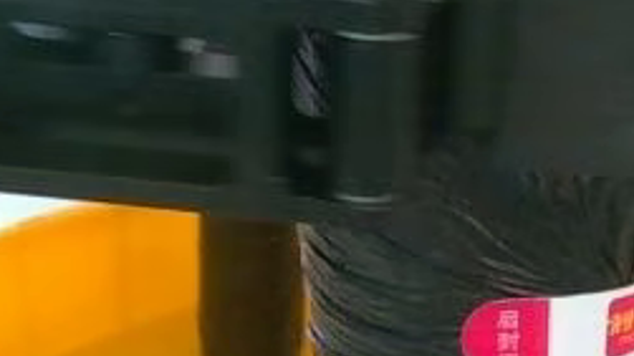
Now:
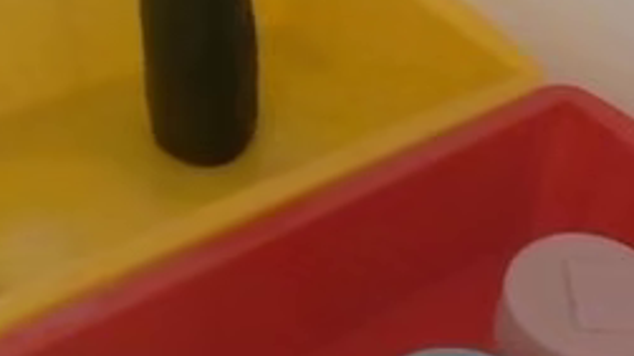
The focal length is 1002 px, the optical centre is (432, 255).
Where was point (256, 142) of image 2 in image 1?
out of view
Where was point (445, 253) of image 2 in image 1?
out of view
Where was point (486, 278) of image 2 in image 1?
out of view
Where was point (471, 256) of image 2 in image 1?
out of view
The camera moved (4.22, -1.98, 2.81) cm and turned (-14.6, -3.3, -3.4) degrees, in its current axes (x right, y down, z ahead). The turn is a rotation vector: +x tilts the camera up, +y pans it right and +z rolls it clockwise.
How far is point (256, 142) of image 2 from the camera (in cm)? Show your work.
In image 1: out of view, so can't triangulate
Depth by eye ≈ 42.7 cm
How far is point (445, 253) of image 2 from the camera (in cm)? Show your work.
In image 1: out of view, so can't triangulate
Depth by eye ≈ 37.5 cm
